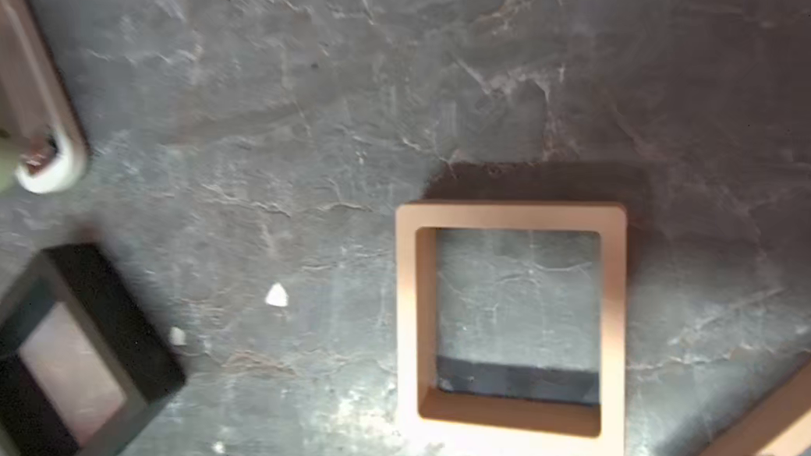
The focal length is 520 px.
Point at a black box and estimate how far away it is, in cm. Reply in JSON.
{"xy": [68, 277], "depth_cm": 20.1}
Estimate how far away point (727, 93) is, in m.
0.16
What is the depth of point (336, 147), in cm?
19.0
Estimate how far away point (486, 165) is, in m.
0.18
